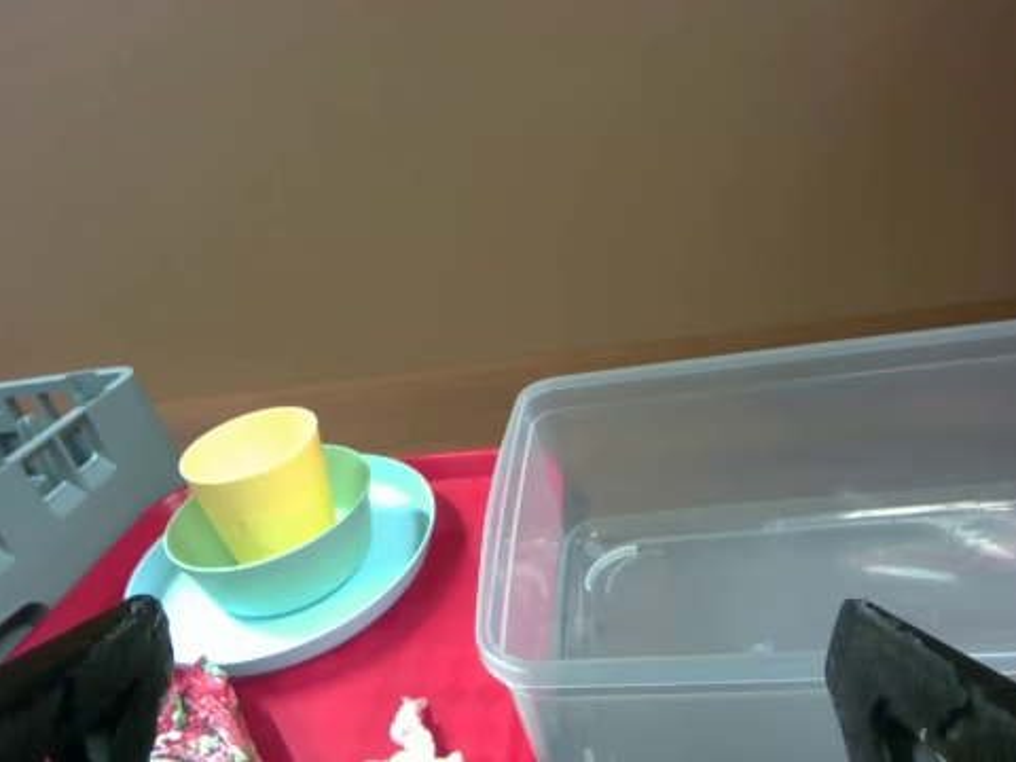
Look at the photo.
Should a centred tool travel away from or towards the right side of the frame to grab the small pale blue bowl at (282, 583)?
away from
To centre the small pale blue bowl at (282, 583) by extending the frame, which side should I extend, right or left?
left
